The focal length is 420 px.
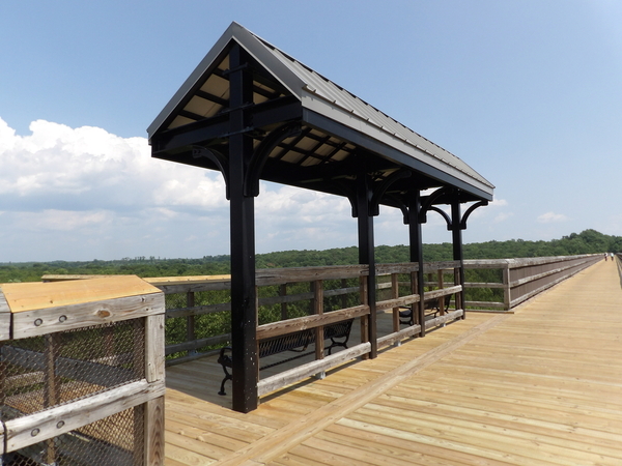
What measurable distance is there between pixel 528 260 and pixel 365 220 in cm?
789

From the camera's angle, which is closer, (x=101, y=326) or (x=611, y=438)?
(x=101, y=326)

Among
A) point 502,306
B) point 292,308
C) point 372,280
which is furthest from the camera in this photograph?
point 292,308

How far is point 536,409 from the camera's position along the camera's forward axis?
3.99m

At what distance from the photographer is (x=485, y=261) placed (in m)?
10.4

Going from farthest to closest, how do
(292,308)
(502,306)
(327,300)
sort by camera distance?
(292,308) > (327,300) > (502,306)

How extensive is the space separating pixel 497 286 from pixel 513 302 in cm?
66

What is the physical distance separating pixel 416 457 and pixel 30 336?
8.55 ft

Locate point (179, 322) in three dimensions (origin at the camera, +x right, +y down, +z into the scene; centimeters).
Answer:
(-602, 412, 1941)

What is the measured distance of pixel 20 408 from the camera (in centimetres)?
295

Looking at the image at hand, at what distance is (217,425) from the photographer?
3.74 m

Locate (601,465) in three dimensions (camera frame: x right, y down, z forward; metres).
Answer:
(1.99, 1.59, 2.89)

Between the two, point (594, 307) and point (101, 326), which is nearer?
point (101, 326)

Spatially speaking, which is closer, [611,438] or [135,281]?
[135,281]

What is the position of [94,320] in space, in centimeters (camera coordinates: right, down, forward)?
(-123, 50, 240)

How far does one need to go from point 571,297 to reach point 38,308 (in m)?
14.7

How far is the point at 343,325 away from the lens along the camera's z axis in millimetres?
5934

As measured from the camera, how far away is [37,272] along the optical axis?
4659cm

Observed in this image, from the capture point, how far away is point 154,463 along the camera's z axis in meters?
2.68

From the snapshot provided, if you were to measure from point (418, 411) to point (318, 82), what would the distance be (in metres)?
3.71

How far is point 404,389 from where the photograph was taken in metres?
4.60

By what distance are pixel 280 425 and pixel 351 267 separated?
2.42 meters

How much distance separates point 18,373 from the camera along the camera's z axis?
117 inches
